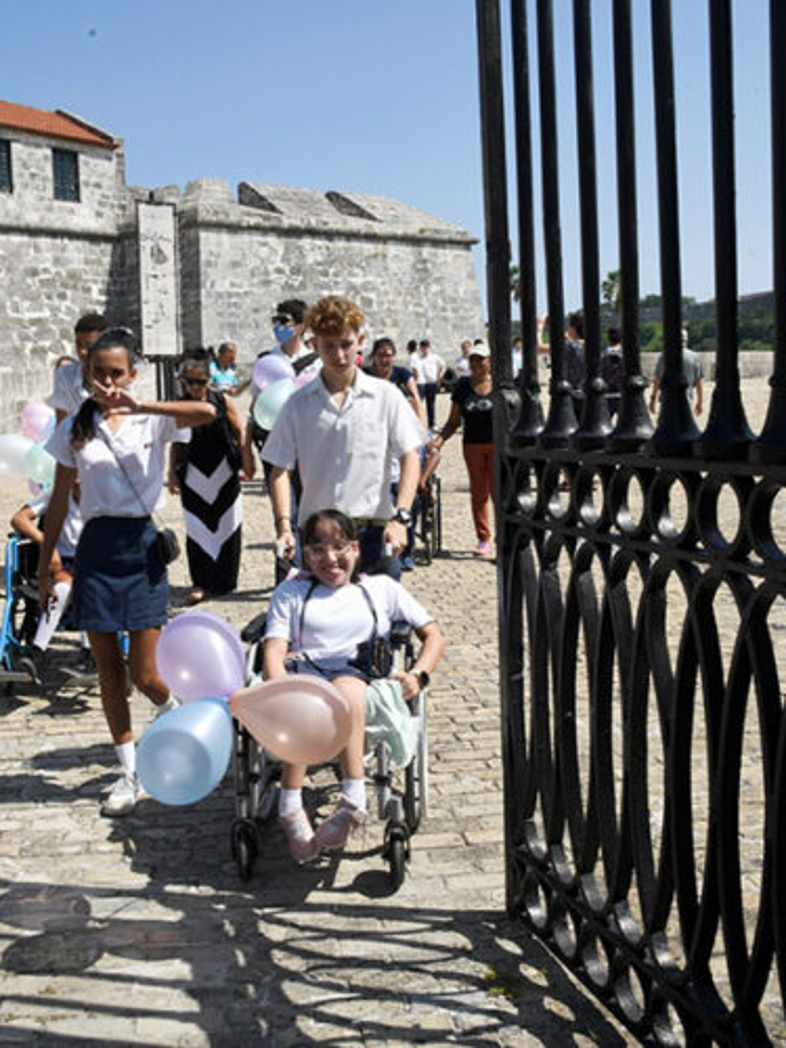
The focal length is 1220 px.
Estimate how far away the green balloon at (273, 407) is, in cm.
775.4
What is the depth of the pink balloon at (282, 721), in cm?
362.5
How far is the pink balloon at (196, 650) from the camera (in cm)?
407.0
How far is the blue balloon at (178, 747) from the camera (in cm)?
368.8
